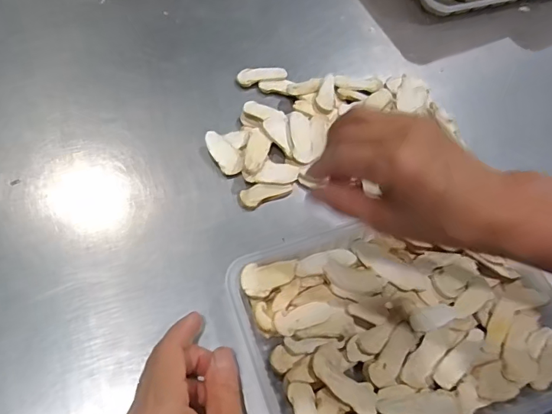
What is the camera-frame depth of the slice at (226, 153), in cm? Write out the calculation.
Opposite edges: (208, 131), (239, 173)
True size across the line of sight ≈ 4.7 cm
Apparent size = √((239 − 208)² + (173 − 131)²) = 52 px
Focal length ≈ 450 px
Depth = focal length × true size / apparent size = 450 × 4.7 / 52 = 40.7 cm
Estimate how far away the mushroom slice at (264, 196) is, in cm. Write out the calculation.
Opposite edges: (241, 206), (293, 185)
True size across the line of sight ≈ 4.8 cm
Apparent size = √((293 − 241)² + (206 − 185)²) = 56 px
Depth = focal length × true size / apparent size = 450 × 4.8 / 56 = 38.6 cm
